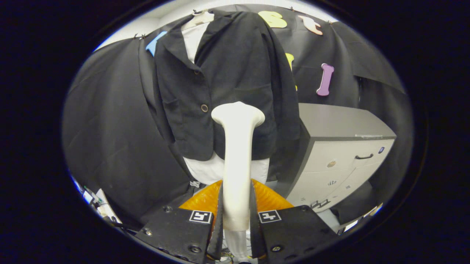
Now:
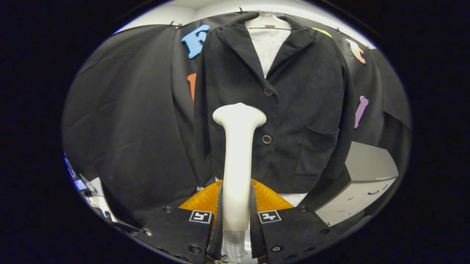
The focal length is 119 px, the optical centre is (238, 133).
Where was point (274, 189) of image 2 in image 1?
hidden
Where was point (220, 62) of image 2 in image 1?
[164, 62]
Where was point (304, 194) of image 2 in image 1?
[268, 160]
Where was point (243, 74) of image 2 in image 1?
[178, 65]
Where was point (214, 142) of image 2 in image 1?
[172, 124]
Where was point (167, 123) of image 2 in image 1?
[146, 124]
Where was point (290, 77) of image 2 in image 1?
[211, 56]
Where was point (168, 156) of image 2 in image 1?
[154, 155]
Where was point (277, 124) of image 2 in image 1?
[208, 94]
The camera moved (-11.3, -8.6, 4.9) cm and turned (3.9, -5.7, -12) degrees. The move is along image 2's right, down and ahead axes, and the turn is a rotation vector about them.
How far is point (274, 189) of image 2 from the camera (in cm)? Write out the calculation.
In image 1: hidden, so can't triangulate
Depth ≈ 30.6 cm
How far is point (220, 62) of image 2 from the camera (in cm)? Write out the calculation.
In image 1: (164, 62)
Lens distortion: too large to triangulate
Depth ≈ 25.1 cm
